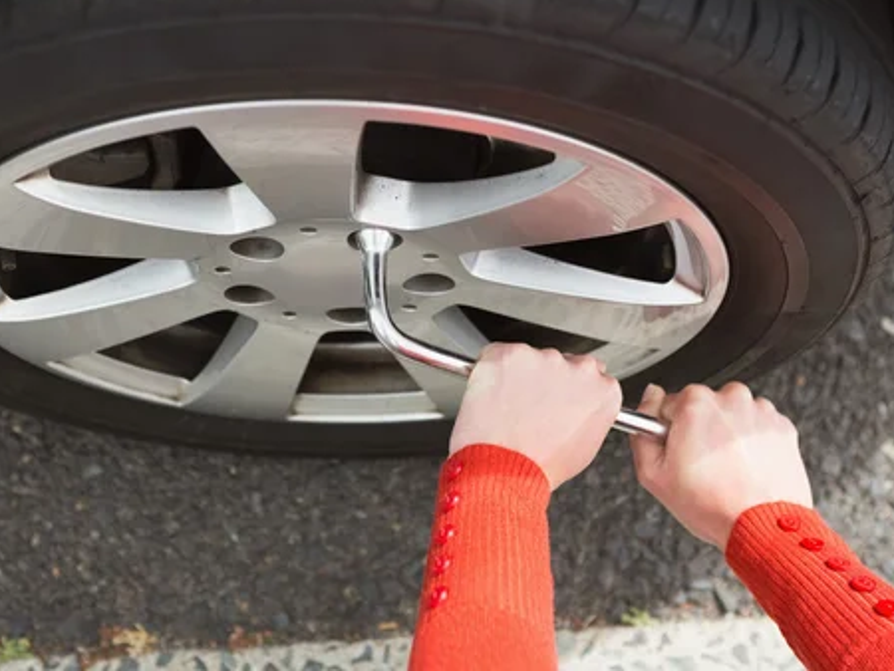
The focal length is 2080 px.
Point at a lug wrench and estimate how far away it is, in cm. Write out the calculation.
Position in the image: (436, 356)
Opposite edges: (364, 284), (662, 439)
Apparent size = sqrt((662 - 364)^2 + (439 - 284)^2) = 336 px
True size ≈ 19.0 cm
Depth = focal length * true size / apparent size = 2080 * 19.0 / 336 = 117.6 cm
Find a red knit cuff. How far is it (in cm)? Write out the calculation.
Position in the image: (771, 525)
Opposite edges: (728, 536), (821, 517)
Apparent size = sqrt((821 - 728)^2 + (536 - 517)^2) = 95 px
True size ≈ 5.1 cm
Depth = focal length * true size / apparent size = 2080 * 5.1 / 95 = 111.7 cm
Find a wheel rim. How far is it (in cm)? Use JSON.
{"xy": [302, 263], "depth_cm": 120.2}
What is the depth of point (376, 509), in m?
1.47
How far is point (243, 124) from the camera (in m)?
1.07
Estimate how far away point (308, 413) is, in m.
1.39
